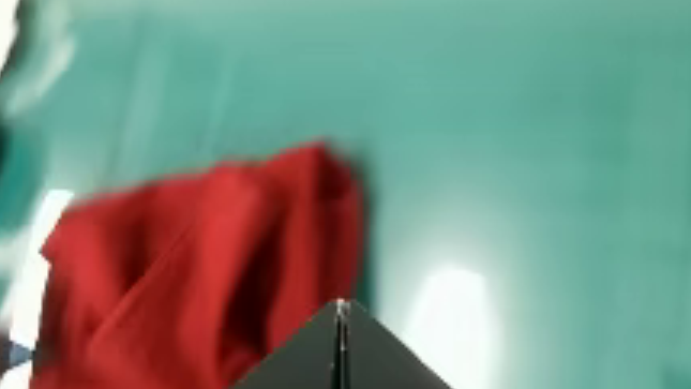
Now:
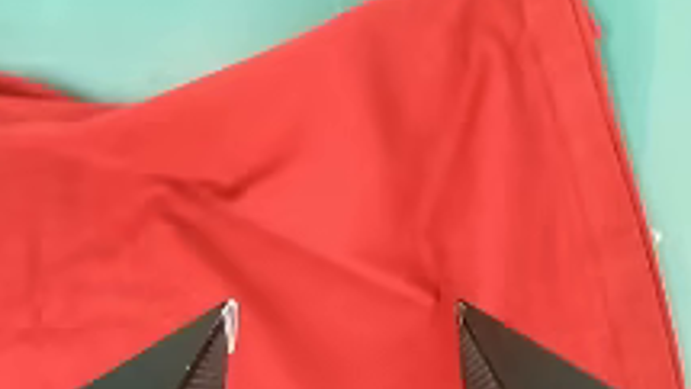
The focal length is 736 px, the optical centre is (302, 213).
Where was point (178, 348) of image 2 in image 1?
on the gripper
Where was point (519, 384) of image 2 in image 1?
on the gripper
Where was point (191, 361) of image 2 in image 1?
on the gripper
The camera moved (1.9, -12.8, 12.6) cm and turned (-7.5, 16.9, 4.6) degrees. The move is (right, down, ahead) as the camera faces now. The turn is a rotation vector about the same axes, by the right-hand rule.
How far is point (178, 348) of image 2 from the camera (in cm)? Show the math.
Same point in image 1: it moves with the camera, so can't triangulate
Estimated depth ≈ 13.8 cm
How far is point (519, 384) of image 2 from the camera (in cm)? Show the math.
Same point in image 1: it moves with the camera, so can't triangulate
Estimated depth ≈ 13.4 cm
